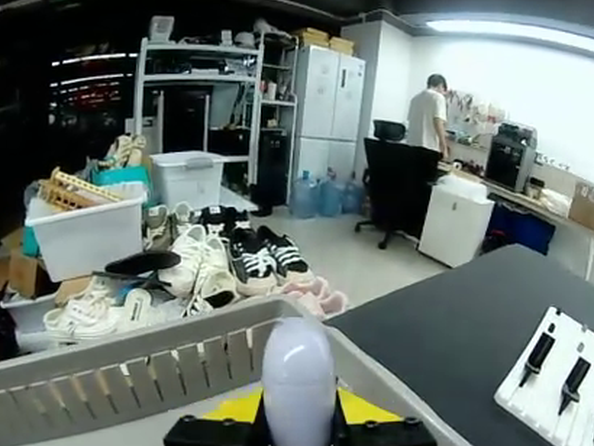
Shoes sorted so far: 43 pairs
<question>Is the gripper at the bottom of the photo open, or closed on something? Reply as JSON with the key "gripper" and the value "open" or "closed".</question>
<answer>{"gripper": "closed"}</answer>
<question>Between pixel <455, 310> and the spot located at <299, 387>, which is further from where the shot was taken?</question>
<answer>pixel <455, 310></answer>
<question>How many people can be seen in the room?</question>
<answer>Just one person</answer>
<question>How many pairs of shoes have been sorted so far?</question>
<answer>So far, 43 pairs of shoes have been sorted.</answer>
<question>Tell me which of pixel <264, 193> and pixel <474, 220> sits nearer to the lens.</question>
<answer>pixel <474, 220></answer>
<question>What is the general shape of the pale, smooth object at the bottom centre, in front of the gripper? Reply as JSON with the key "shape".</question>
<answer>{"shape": "rounded cylinder"}</answer>
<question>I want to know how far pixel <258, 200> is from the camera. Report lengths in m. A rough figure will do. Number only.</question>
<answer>3.1</answer>
